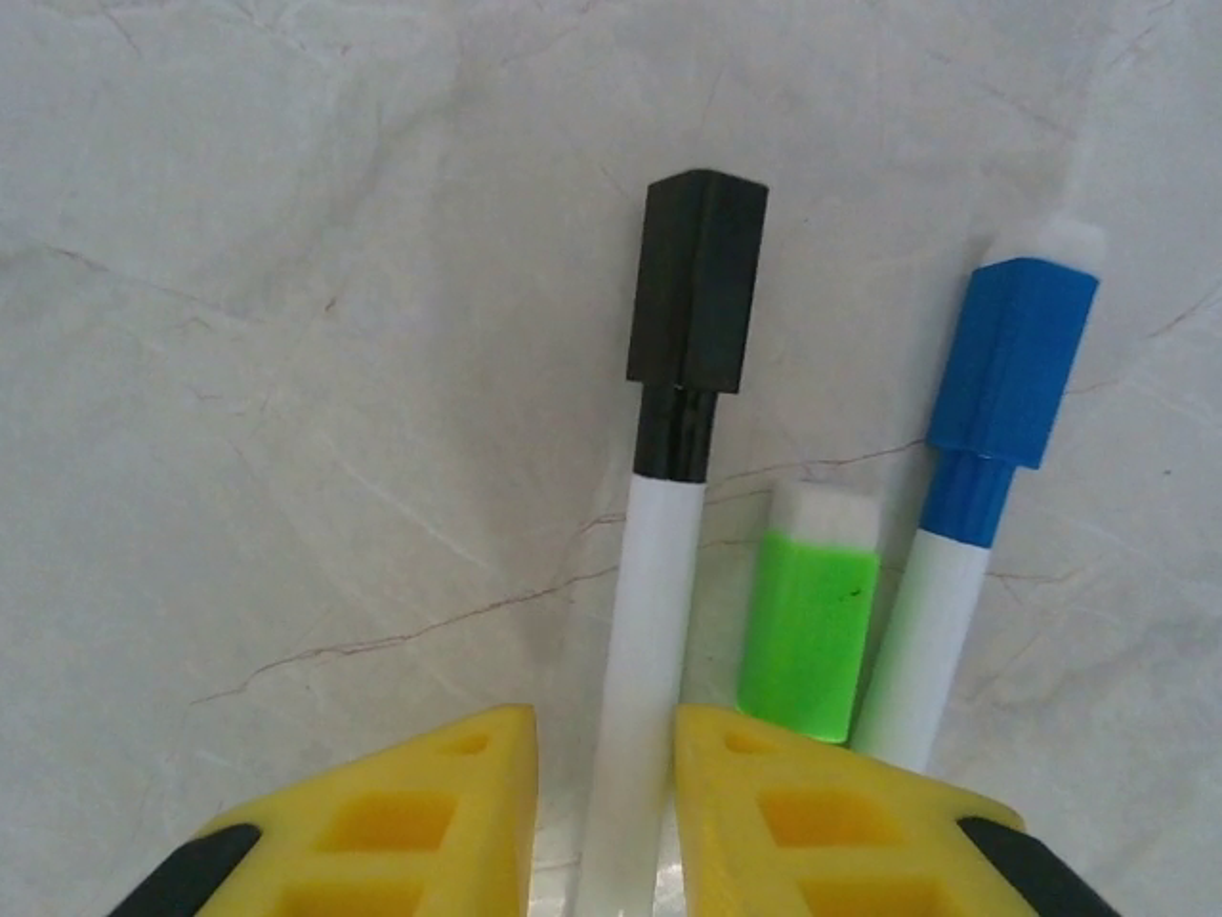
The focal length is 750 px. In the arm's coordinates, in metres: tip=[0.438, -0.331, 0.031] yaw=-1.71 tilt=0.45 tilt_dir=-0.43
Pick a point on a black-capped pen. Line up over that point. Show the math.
Black-capped pen: at (640, 650)
Where the gripper would land: (606, 744)
Error right in the image ≈ 0.003 m
Error up in the image ≈ 0.013 m
Image right, in the arm's axes = (cos(yaw), sin(yaw)) = (cos(-1.71), sin(-1.71)) = (-0.139, -0.990)
Image up, in the arm's axes = (-sin(yaw), cos(yaw)) = (0.990, -0.139)
Move = error right × image right + error up × image up = 0.003 × (-0.139, -0.990) + 0.013 × (0.990, -0.139) = (0.012, -0.005) m
New position = tip + move = (0.438, -0.331) + (0.012, -0.005) = (0.450, -0.336) m
Length of the move = √(0.012² + (-0.005)²) = 0.013 m
Lined up to begin with (within 0.02 m)? 0.013 < 0.02, so yes
